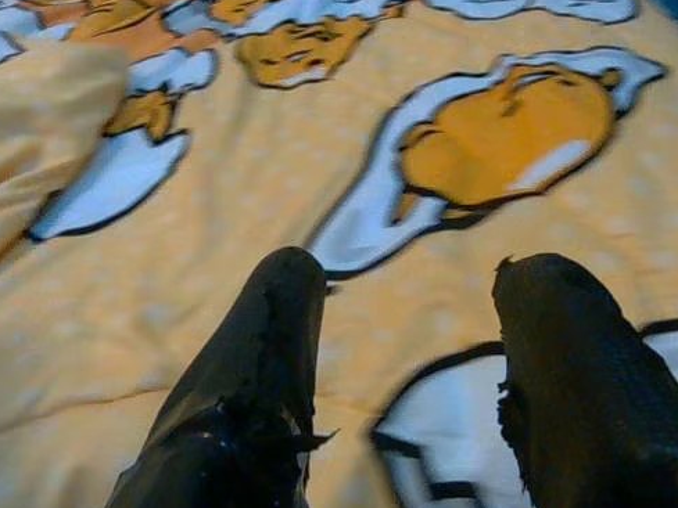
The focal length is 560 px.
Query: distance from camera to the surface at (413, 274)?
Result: 282 mm.
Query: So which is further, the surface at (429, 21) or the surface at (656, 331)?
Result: The surface at (429, 21).
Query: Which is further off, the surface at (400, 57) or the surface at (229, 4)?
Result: The surface at (229, 4).
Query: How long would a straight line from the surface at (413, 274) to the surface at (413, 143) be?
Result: 111 mm.
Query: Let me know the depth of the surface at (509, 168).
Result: 320 mm.
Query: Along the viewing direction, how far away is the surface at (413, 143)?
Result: 356 mm.
